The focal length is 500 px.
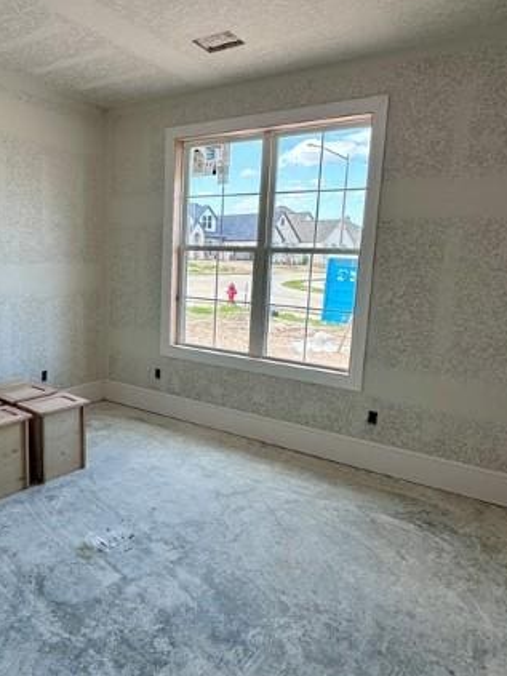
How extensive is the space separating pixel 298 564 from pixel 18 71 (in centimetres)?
365

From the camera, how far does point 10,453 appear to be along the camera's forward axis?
2.70 meters

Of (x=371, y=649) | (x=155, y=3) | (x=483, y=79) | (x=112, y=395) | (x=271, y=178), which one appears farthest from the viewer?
(x=112, y=395)

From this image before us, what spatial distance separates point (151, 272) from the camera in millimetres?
4276

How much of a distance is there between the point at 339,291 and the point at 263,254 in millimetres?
655

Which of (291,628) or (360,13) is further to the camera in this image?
(360,13)

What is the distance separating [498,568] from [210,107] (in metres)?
3.46

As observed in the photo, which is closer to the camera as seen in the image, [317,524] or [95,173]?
[317,524]

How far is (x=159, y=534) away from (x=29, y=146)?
2.98 m

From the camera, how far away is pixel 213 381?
4068 mm

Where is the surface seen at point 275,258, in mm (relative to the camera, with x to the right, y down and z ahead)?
(127, -601, 3801)

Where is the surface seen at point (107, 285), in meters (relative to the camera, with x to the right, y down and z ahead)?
(-1.40, -0.50, 4.51)

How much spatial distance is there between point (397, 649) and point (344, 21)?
2974 millimetres

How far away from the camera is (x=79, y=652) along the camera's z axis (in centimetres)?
170

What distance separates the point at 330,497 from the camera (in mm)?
3076

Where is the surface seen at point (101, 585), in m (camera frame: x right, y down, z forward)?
(-0.67, 1.06, 2.07)

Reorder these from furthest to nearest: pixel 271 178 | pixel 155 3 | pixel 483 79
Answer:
pixel 271 178, pixel 483 79, pixel 155 3

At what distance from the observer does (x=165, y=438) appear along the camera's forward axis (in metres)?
3.77

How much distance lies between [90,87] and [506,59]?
2744 mm

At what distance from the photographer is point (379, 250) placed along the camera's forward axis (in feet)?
11.1

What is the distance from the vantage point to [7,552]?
2.20 metres

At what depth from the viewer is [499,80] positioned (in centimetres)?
299

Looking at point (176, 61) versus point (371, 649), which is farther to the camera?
point (176, 61)
